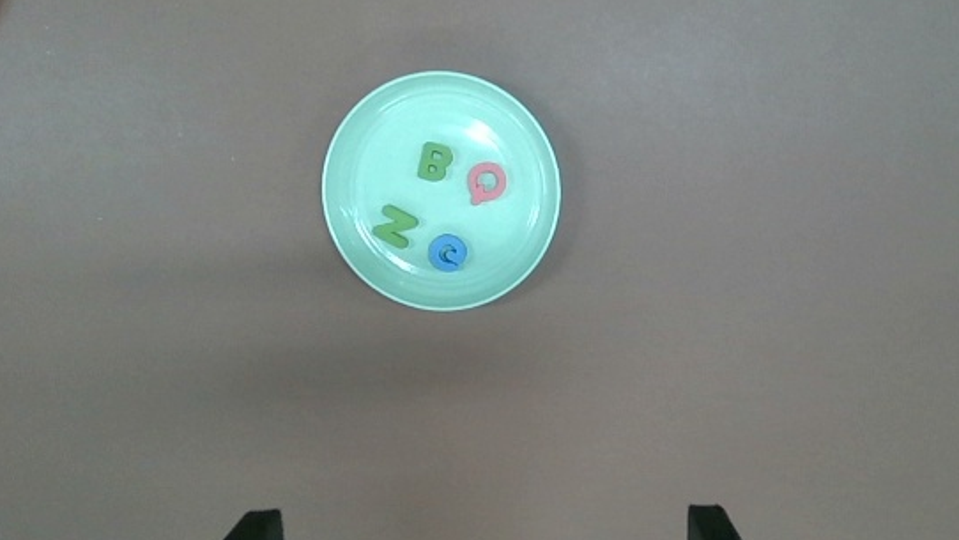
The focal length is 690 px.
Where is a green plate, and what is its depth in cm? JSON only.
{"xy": [439, 169], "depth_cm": 58.6}
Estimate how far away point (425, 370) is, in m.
0.62
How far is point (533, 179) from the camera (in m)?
0.58
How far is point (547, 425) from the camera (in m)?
0.63
